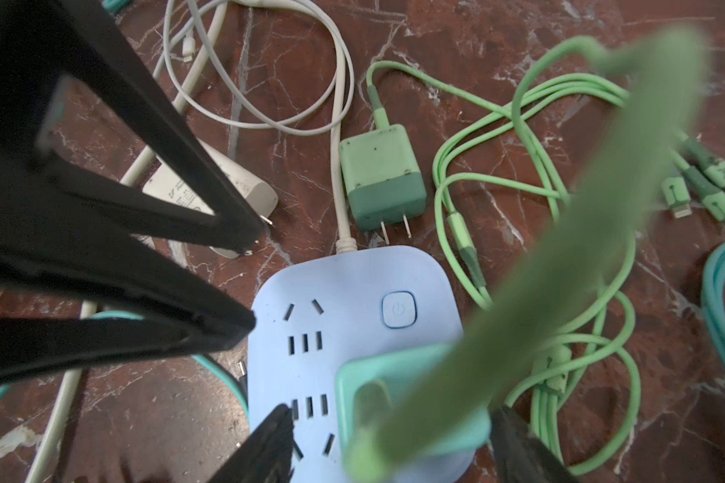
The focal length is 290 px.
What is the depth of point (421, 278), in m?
0.133
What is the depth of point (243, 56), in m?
0.222
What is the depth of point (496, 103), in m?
0.192
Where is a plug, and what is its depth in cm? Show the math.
Position in the image: (675, 188)
Opposite edges: (670, 177), (684, 216)
Span in the image = sqrt((684 - 670)^2 + (216 - 177)^2) = 41 px
Physical span ≈ 2.2 cm
Depth = focal length * physical span / span in the image = 290 * 2.2 / 41 = 15.6 cm
